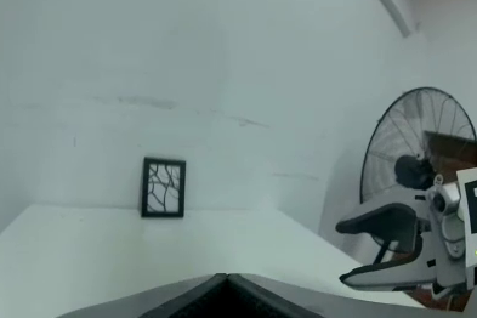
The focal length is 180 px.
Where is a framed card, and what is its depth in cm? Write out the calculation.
Position in the image: (164, 187)
Endpoints: (142, 187), (185, 187)
Apparent size = 185 - 142 = 43 px
Physical size ≈ 11.1 cm
Depth = focal length * physical size / apparent size = 180 * 11.1 / 43 = 46.5 cm
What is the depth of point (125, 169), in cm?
44.1
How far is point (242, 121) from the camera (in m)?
0.533
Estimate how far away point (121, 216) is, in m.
0.421
